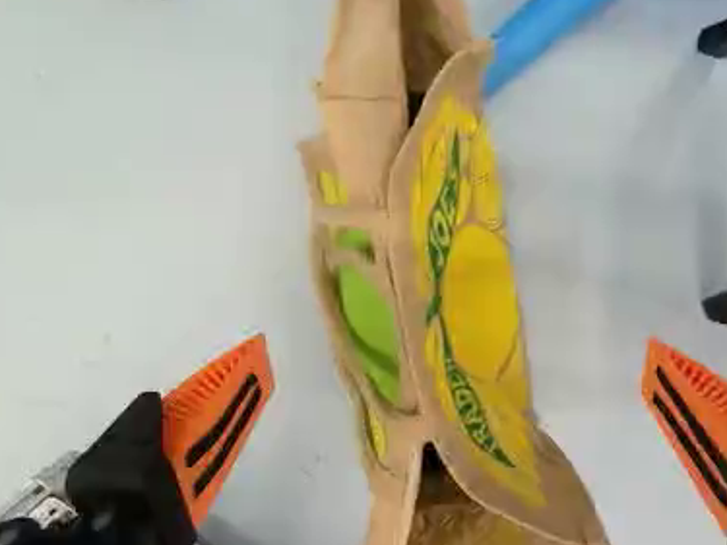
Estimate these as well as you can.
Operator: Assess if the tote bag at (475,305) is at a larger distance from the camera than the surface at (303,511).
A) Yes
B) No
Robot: B)
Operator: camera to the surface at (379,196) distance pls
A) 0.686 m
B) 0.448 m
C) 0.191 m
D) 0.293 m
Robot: D)
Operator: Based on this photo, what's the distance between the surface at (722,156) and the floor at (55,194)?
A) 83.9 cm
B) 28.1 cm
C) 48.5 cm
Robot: A)
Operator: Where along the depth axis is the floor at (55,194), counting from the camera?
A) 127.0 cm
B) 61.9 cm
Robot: B)
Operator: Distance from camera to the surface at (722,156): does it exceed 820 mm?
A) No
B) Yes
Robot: A)
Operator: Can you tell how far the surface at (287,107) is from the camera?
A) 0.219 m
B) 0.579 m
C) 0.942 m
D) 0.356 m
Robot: B)
